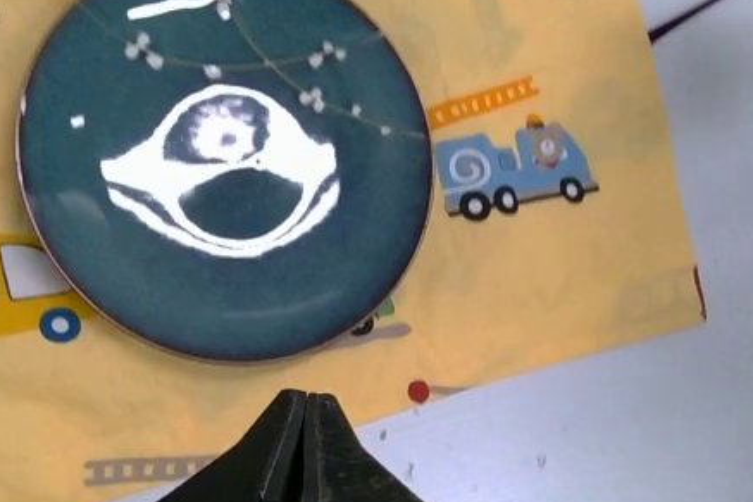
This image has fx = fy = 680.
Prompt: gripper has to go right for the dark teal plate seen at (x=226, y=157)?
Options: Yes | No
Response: No

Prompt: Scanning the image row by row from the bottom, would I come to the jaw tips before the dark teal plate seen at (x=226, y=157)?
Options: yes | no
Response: yes

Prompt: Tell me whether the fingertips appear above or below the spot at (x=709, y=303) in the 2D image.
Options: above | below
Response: below

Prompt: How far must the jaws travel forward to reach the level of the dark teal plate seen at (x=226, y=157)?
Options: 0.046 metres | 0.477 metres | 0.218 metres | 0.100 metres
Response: 0.218 metres

